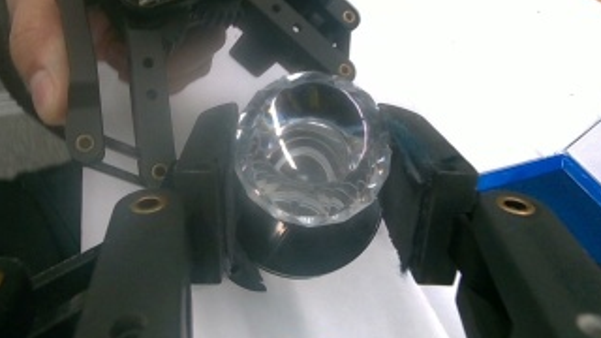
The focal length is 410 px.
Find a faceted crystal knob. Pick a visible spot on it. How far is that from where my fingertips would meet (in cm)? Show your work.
Where the fingertips would meet: at (305, 158), depth ≈ 11.2 cm
Faceted crystal knob: at (310, 136), depth ≈ 9.2 cm
Ahead = object depth - fingertip depth = 9.2 - 11.2 = -2.0 cm
Right of the fingertips ≈ 0.0 cm
Down from the fingertips ≈ -0.7 cm
Distance = sqrt(ahead^2 + right^2 + down^2) = sqrt((-2.0)^2 + 0.0^2 + (-0.7)^2) = 2.1 cm
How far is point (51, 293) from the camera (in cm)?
6.6
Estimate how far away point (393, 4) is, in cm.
38.2
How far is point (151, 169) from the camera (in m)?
0.128
